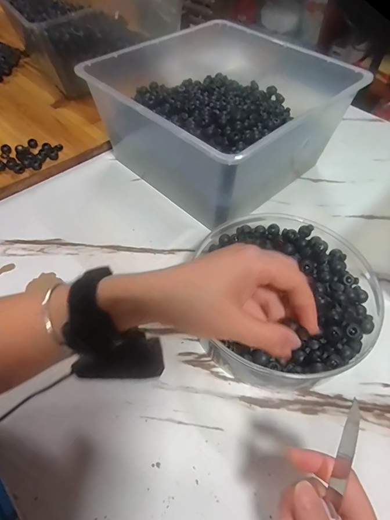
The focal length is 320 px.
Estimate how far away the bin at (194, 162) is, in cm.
50.4
